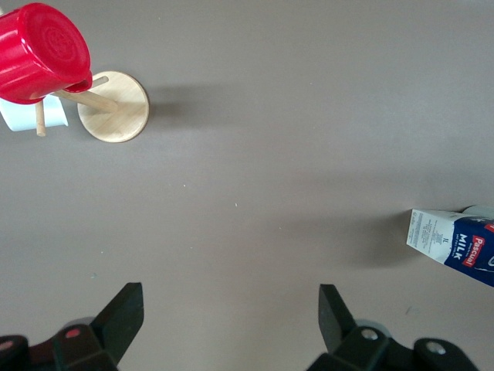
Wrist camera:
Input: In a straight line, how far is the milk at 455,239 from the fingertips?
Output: Around 17.3 inches to the milk at 455,239.
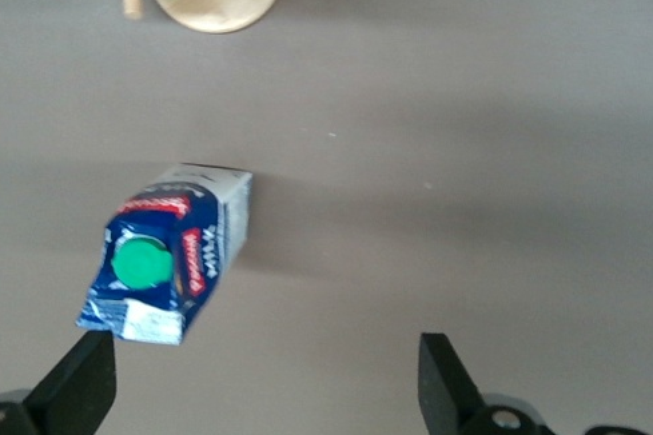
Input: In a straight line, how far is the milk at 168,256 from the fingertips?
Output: Around 6.8 inches to the milk at 168,256.
